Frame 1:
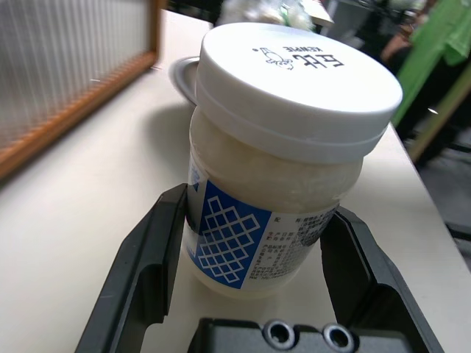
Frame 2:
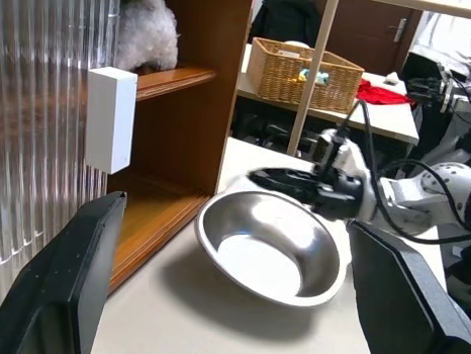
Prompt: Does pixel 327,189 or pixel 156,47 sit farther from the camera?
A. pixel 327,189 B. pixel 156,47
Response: A

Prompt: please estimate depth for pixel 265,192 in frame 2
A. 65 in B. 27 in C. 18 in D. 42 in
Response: C

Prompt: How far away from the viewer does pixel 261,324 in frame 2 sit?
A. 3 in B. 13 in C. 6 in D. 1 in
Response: B

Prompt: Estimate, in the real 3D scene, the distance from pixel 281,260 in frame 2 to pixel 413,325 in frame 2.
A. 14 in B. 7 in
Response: A

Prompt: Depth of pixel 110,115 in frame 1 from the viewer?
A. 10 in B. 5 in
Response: A

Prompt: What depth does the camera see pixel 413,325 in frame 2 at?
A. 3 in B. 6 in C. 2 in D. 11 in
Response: A

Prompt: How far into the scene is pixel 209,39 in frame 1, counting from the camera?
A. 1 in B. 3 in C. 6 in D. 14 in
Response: B

